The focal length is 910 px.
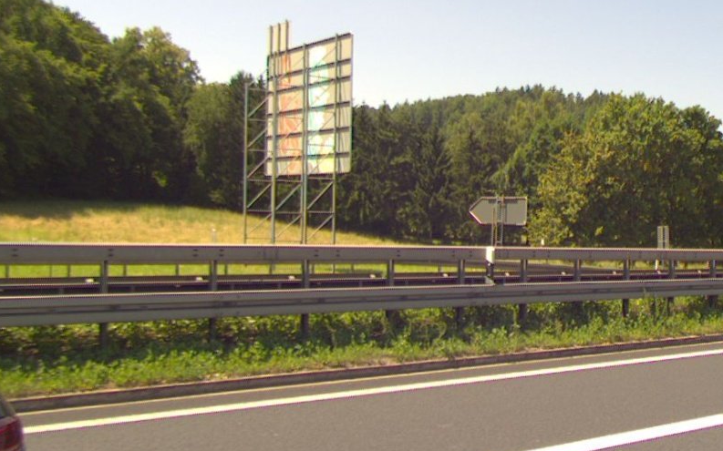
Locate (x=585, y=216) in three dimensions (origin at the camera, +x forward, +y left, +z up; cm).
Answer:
(4884, -1239, 50)

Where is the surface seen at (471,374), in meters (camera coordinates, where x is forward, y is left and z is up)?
(11.26, -1.40, -1.80)

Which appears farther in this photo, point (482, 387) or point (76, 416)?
point (482, 387)

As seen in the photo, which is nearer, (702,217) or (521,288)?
(521,288)

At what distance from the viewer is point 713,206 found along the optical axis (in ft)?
169

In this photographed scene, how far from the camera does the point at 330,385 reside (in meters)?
10.5

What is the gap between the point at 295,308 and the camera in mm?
11918

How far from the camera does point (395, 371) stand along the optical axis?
1194cm

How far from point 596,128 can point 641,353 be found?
39.1 metres

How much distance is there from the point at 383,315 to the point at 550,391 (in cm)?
367

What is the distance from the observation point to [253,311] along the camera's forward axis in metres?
11.6

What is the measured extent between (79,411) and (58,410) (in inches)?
7.4

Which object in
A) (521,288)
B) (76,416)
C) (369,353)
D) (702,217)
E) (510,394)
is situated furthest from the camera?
(702,217)

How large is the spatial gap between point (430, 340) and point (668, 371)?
3411 mm

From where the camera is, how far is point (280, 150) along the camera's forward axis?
32041 millimetres

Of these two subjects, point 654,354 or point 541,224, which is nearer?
point 654,354

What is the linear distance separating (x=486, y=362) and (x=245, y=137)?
66.5ft

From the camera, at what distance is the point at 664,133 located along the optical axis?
48.8 meters

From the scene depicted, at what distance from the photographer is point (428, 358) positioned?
12294 mm

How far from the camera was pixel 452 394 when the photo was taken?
969cm

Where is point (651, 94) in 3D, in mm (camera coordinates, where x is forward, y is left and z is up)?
(51583, -17038, 7474)

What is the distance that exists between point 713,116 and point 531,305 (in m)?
41.0

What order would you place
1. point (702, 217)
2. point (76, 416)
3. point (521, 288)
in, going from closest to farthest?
point (76, 416)
point (521, 288)
point (702, 217)
